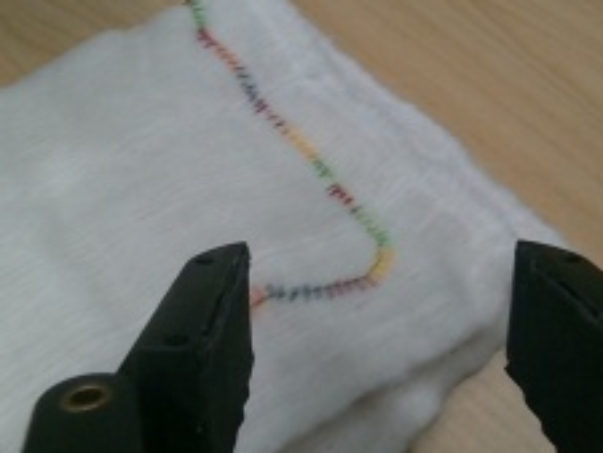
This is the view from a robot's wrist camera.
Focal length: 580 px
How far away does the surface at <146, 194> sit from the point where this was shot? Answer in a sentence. I'd say 0.165 m.
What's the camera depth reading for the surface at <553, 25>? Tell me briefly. Roughly 0.212 m.
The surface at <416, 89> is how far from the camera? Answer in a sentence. The depth is 0.193 m.
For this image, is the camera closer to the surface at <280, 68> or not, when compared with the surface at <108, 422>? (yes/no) No.
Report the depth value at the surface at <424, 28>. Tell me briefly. Roughly 0.208 m from the viewpoint.
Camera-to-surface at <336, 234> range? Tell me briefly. Roughly 0.158 m from the viewpoint.
